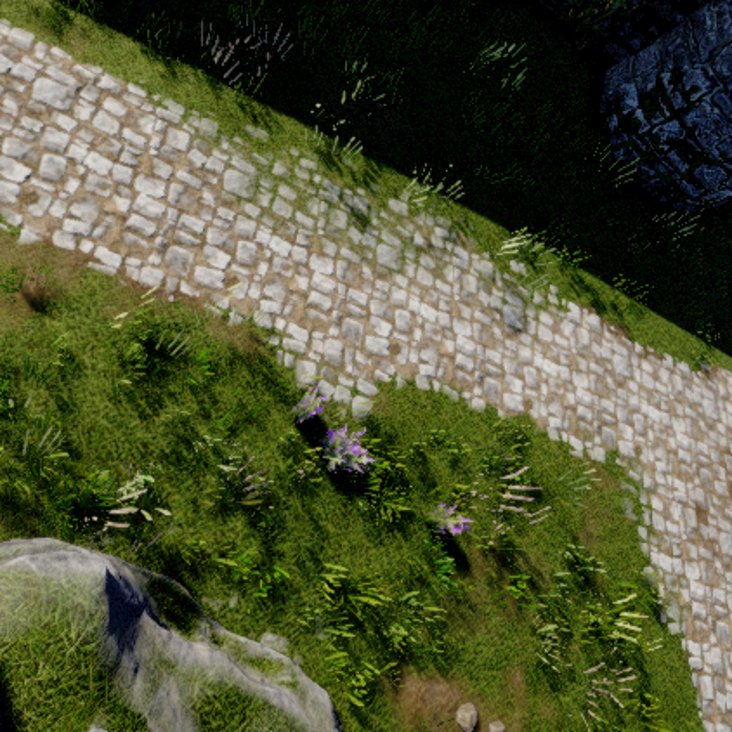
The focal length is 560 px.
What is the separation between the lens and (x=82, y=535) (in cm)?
571

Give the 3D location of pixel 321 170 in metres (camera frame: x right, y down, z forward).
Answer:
(-0.77, -3.31, 9.08)

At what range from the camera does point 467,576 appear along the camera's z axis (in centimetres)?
842

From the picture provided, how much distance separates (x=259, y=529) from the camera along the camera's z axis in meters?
6.93

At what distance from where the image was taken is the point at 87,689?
13.2 ft

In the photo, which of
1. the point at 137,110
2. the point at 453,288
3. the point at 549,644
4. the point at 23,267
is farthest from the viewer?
the point at 453,288

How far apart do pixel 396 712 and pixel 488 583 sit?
2196mm

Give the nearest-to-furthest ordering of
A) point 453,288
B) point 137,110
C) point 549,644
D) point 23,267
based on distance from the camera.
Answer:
1. point 23,267
2. point 137,110
3. point 549,644
4. point 453,288

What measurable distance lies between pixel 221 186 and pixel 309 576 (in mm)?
5558

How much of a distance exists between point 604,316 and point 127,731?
1085cm

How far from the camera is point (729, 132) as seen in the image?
13.2 meters

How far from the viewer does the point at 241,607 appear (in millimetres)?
6596

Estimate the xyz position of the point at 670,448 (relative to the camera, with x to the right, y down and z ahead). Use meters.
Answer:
(5.90, 1.55, 11.82)

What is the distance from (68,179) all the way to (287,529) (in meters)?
5.35

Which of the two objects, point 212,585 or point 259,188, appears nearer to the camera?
point 212,585

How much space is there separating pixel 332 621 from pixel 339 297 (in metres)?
4.45

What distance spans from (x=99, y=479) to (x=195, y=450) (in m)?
1.14

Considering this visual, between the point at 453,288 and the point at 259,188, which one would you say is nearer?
the point at 259,188

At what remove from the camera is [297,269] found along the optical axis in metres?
8.29

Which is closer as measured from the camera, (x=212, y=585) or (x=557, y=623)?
(x=212, y=585)

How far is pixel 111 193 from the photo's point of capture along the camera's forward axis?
7.00 metres

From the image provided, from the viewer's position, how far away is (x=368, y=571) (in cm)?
759

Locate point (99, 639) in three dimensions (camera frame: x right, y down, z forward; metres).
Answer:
(-2.08, 2.10, 4.27)
